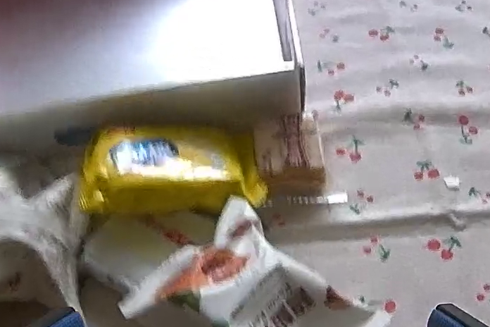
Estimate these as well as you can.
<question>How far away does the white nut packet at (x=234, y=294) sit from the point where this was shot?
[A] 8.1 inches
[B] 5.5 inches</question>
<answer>A</answer>
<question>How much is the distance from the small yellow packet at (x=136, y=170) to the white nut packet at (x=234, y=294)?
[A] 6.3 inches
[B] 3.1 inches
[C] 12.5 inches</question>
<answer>B</answer>
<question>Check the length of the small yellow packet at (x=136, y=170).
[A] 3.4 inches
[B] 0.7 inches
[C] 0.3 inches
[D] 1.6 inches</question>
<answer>A</answer>
